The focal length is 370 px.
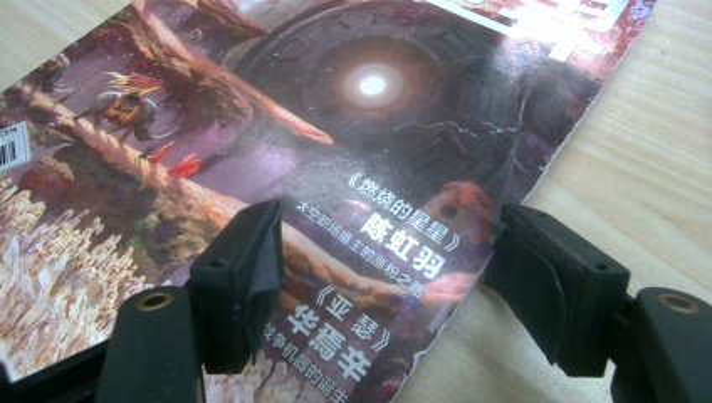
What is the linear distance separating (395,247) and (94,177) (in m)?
0.105

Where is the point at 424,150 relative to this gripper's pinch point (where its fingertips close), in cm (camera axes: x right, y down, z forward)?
(1.4, -2.3, 0.7)

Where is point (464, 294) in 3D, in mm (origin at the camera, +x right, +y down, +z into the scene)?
(30, 25, 99)

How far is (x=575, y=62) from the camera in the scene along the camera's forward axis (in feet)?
0.427

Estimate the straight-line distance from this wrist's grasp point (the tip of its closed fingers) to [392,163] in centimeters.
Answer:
2.0

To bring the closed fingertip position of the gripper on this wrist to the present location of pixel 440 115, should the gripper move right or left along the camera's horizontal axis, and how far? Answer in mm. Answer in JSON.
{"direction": "right", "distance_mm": 20}

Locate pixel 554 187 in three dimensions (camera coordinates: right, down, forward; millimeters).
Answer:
(65, -5, 119)

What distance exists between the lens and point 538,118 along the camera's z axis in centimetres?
12.1

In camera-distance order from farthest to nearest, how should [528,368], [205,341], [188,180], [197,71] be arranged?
[197,71]
[188,180]
[528,368]
[205,341]

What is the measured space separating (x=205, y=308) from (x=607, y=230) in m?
0.115

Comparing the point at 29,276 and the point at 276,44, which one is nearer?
the point at 29,276

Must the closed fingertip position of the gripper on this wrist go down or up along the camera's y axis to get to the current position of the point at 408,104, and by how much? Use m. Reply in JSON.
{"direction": "up", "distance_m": 0.040}

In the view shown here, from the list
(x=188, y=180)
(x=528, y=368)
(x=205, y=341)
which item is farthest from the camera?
(x=188, y=180)

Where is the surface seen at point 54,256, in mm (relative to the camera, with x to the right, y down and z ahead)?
(-94, 17, 113)

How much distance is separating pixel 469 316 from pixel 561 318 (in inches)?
1.49

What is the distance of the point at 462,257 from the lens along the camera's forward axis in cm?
10.3

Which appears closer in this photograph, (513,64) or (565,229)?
(565,229)

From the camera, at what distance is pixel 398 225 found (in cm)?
10.9

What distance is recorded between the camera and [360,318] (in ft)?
0.323

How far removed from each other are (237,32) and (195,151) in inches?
2.27

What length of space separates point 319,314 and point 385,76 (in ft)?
0.284

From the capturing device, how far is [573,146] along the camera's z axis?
12.5 cm

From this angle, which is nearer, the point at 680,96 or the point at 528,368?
the point at 528,368

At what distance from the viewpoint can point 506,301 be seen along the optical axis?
95 mm

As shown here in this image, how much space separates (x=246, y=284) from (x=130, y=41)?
0.458ft

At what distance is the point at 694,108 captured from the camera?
129 millimetres

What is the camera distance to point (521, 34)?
0.138m
